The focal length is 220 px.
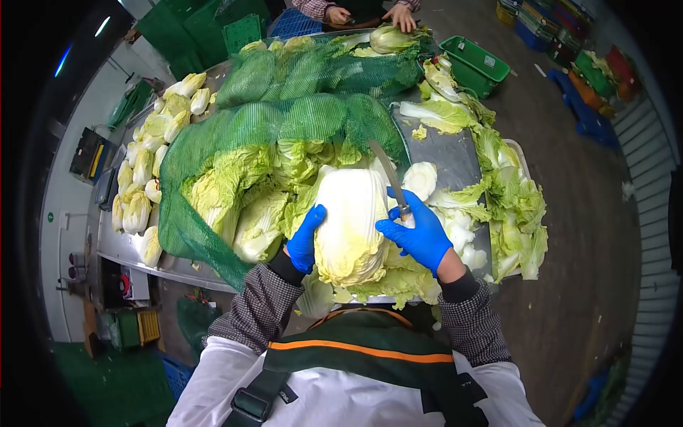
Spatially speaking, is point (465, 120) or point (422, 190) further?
point (465, 120)

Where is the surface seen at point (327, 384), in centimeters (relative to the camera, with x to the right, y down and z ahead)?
(-2.9, 16.9, 17.8)

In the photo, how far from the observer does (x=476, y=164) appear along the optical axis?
1.827 feet

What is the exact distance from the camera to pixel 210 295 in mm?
1530

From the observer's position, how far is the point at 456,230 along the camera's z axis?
0.492 metres

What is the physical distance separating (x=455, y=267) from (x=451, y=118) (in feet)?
1.734

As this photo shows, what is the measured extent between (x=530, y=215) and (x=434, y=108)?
0.466 m

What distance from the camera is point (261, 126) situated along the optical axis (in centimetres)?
42.6

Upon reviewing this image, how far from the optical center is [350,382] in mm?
191

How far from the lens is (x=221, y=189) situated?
416mm

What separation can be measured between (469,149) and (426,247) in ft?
1.491

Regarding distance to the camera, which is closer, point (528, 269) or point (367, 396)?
point (367, 396)

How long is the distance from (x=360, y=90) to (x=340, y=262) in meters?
0.607

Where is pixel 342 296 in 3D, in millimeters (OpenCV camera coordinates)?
(-30, 178, 497)

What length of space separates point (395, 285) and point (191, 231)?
499mm

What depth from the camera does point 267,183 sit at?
54.3 centimetres

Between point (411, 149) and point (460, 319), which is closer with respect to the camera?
point (460, 319)

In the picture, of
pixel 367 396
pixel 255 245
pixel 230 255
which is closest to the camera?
pixel 367 396

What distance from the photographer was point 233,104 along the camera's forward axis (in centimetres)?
56.6

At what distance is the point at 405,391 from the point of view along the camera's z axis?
182mm

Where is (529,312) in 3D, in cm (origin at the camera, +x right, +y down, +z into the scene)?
(111.9, 58.2, 97.3)

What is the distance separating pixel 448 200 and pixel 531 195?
0.389 m

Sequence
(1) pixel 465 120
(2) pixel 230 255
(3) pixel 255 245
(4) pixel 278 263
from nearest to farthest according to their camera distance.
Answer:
1. (4) pixel 278 263
2. (2) pixel 230 255
3. (3) pixel 255 245
4. (1) pixel 465 120
